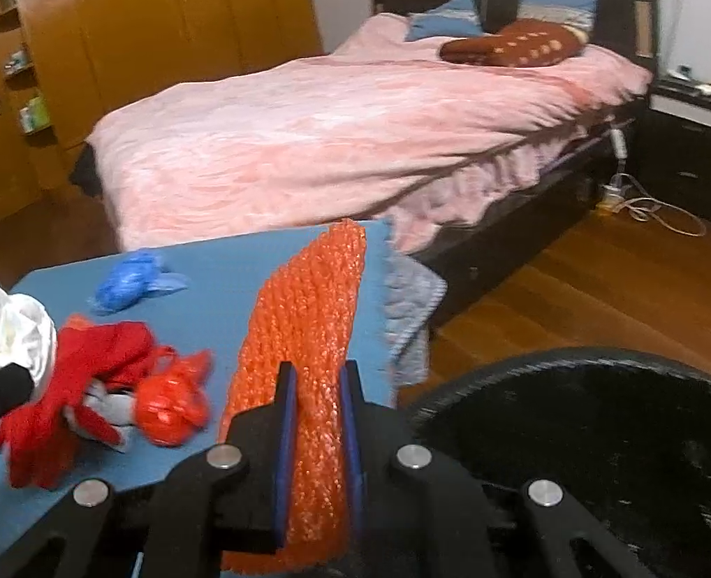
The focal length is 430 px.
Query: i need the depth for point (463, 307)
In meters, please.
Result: about 1.095 meters
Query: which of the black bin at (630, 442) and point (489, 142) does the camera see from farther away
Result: point (489, 142)
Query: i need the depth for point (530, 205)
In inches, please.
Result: about 43.4 inches
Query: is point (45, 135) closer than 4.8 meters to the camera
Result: yes
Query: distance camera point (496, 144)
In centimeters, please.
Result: about 94.7 centimeters
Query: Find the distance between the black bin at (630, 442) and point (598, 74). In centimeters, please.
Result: about 147.8 centimeters
